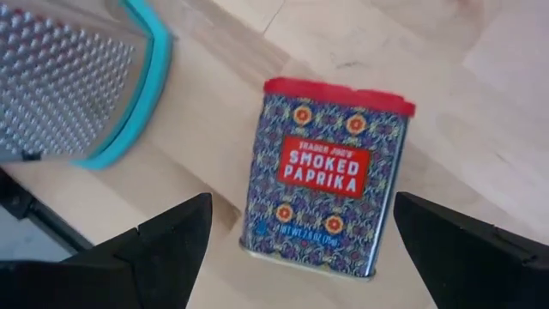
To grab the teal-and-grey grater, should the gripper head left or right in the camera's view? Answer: left
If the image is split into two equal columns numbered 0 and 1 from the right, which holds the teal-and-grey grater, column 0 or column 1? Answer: column 1
